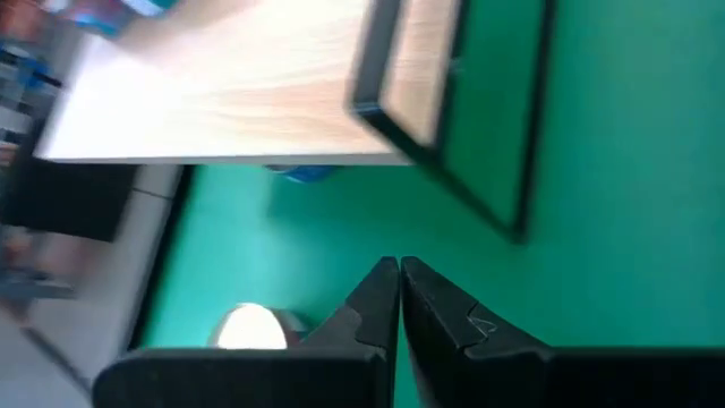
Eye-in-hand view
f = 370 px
What's the camera's distance to the surface at (471, 222)? Report lengths in mm. Answer in a sentence.
The camera depth at the surface at (471, 222) is 254 millimetres.

how far past the surface at (505, 384) is the surface at (645, 171), depth-wise
Report lengths in mm. Answer in a sentence.
The distance from the camera to the surface at (645, 171) minus the distance to the surface at (505, 384) comes out to 164 millimetres.

Compare the surface at (360, 300) with the surface at (1, 154): which one is closer to the camera? Answer in a sentence.
Weighing the surface at (360, 300) against the surface at (1, 154) for camera distance, the nearer is the surface at (360, 300).

What depth would a depth sensor at the camera report for the surface at (417, 272)? Report lengths in mm. Answer in a sentence.
The camera is separated from the surface at (417, 272) by 91 millimetres.

